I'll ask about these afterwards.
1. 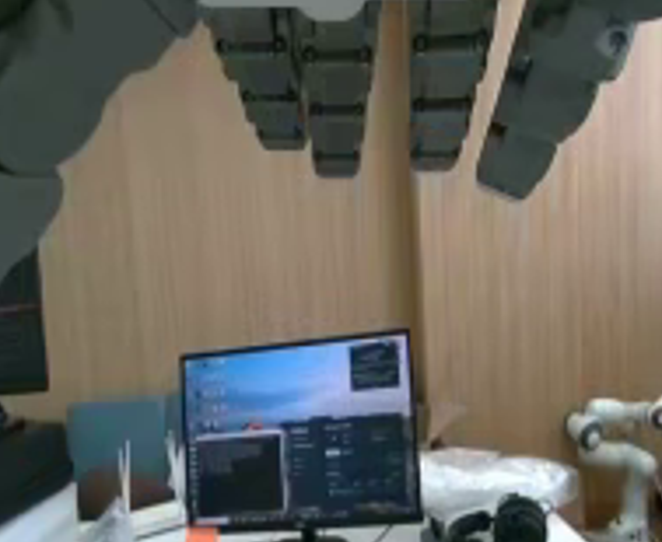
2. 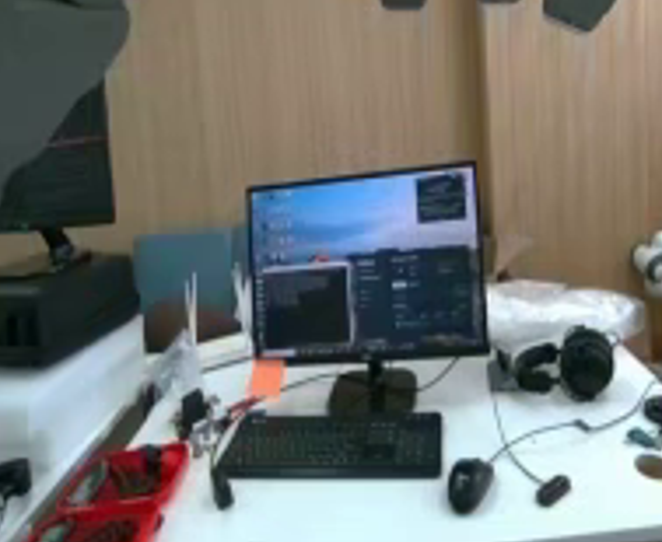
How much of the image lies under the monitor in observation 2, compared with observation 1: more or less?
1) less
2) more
2) more
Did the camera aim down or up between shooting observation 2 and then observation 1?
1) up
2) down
1) up
